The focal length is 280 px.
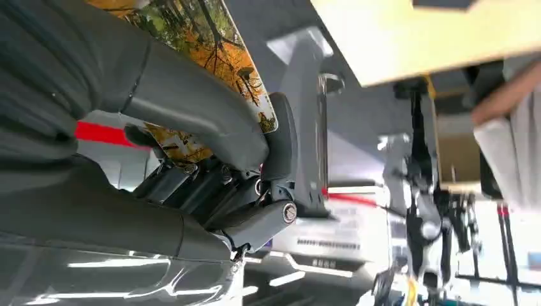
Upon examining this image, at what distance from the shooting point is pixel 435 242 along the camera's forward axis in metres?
1.612

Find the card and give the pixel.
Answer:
(211, 44)

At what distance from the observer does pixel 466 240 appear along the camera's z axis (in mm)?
3488
